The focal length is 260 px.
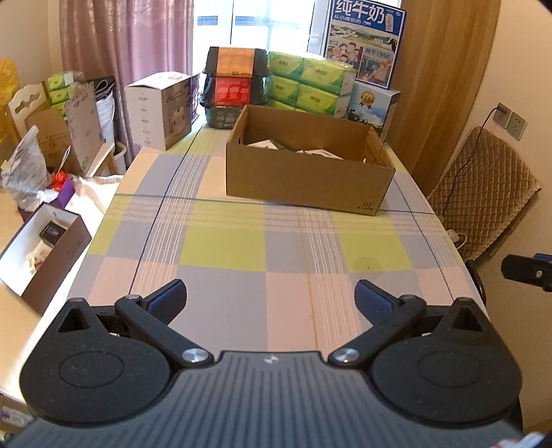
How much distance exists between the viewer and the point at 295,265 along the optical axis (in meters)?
0.437

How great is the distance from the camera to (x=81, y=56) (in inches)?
45.58

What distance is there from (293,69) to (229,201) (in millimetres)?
451

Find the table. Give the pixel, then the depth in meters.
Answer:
(224,248), 0.447 meters

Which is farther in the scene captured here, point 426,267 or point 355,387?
point 426,267

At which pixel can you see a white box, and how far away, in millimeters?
[158,107], 557 millimeters

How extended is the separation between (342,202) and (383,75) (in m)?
0.467

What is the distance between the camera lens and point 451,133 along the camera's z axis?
35.91 inches

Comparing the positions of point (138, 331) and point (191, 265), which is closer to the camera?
point (138, 331)

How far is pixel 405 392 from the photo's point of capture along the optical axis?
0.137ft

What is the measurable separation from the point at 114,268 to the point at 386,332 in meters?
0.437

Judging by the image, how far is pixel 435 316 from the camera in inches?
3.02

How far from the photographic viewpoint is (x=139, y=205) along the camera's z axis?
497 mm

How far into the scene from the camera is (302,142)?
66.5 centimetres

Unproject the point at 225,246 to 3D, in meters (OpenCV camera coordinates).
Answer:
(-0.081, 0.048, 0.451)

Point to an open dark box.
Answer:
(45, 248)

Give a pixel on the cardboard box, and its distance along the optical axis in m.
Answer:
(303, 179), 0.498 m

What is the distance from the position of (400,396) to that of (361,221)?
20.63 inches

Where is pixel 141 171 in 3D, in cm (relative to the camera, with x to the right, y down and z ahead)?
(-32.1, -11.8, 57.7)

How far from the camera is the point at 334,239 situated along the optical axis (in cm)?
49.2

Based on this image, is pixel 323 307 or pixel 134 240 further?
pixel 134 240
